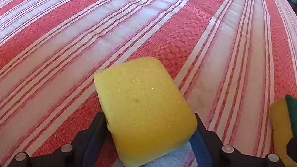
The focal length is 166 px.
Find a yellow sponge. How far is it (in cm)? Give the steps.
Position in the image: (144, 108)
Edges: (107, 122), (182, 95)
Size in the image = sqrt((182 - 107)^2 + (122 - 95)^2) = 80 px
Real size: about 5.0 cm
Depth = focal length * real size / size in the image = 166 * 5.0 / 80 = 10.4 cm
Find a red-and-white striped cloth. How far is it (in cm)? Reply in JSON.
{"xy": [198, 17], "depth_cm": 24.7}
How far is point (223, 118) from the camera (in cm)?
13.6
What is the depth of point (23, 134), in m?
0.106
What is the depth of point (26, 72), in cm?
14.7
